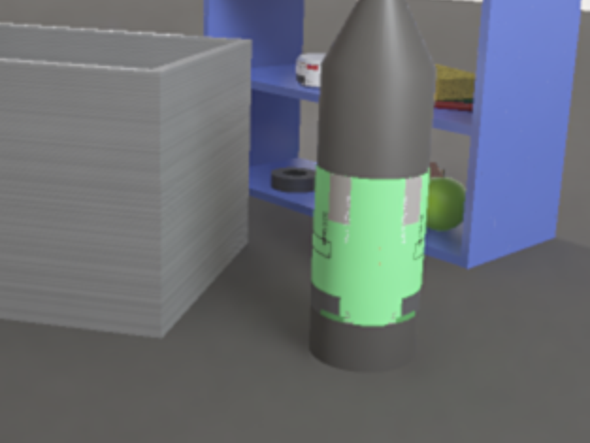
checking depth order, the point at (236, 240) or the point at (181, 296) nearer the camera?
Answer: the point at (181, 296)
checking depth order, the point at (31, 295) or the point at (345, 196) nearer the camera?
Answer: the point at (345, 196)
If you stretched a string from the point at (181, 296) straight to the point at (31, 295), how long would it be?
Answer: The distance is about 12.5 cm.
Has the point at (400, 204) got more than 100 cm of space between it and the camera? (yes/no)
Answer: No
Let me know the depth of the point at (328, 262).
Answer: Its depth is about 70.9 cm.
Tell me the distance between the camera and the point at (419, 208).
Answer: About 69.9 cm.
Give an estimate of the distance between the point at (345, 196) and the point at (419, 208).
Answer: Straight line: 5.9 cm.
